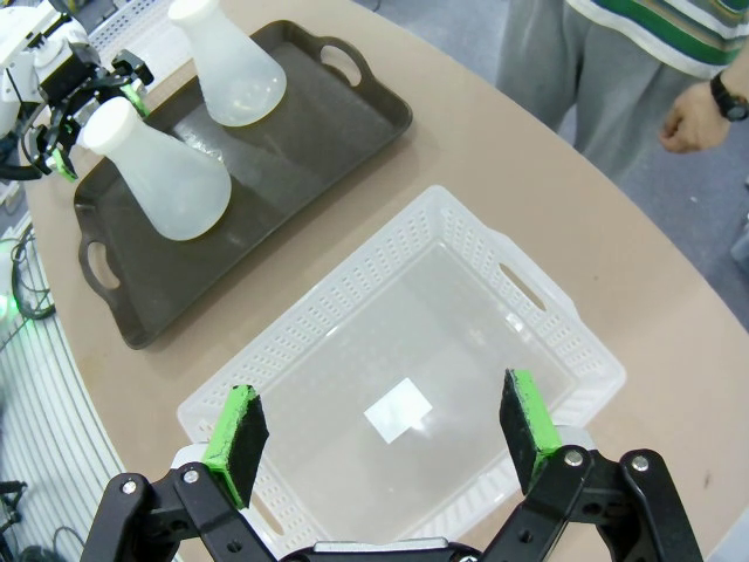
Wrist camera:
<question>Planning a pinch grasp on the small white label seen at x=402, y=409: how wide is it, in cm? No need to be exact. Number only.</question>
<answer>5</answer>
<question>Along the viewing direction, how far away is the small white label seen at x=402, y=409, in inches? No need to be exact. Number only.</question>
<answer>14</answer>
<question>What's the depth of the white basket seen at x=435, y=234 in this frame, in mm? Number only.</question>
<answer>389</answer>
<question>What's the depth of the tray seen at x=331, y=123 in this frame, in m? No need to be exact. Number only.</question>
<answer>0.46</answer>
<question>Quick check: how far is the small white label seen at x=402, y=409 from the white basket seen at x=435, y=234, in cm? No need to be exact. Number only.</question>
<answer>16</answer>
